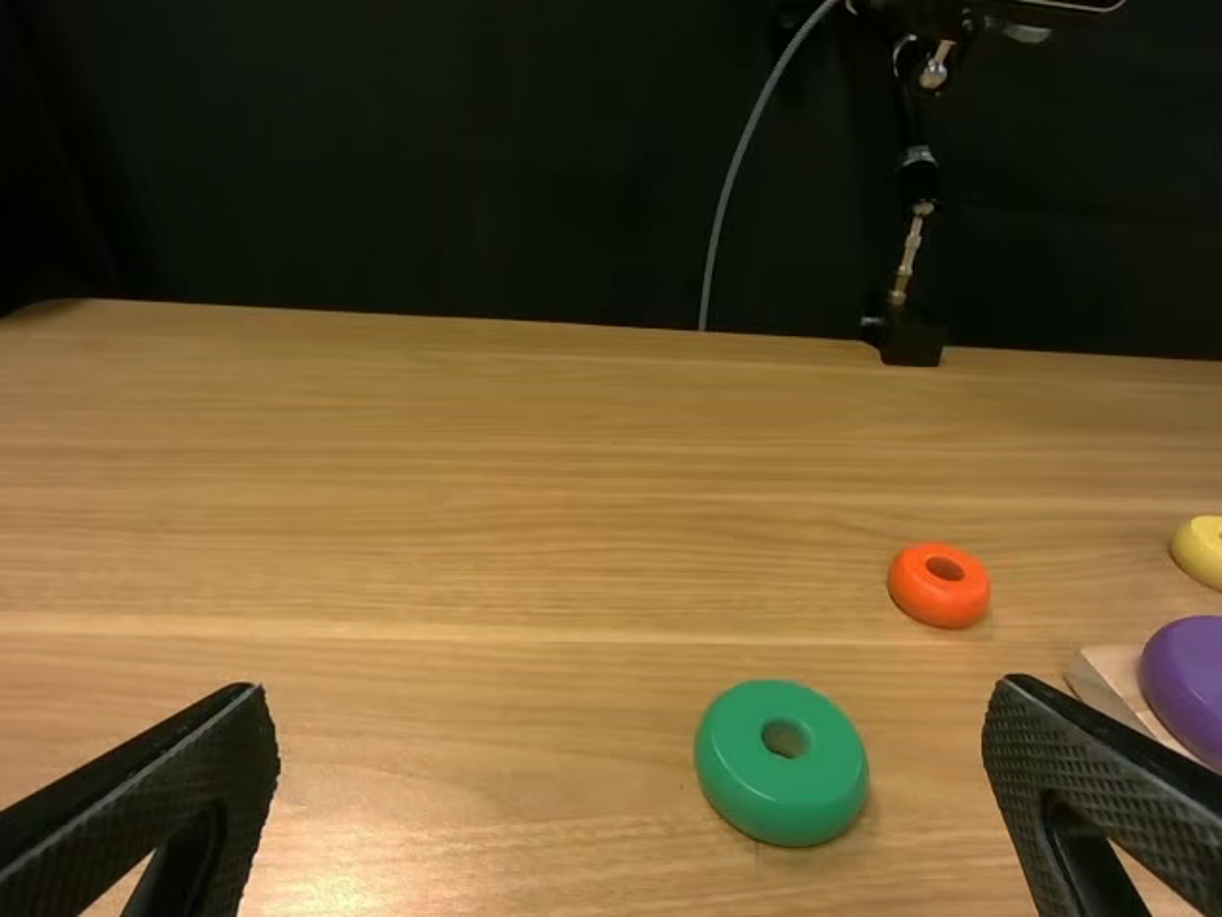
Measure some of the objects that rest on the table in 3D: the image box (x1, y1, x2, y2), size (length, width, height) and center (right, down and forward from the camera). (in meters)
1. green ring: [695, 680, 869, 846], [0.054, 0.053, 0.021], [0.056, 0.104, 0.248] m

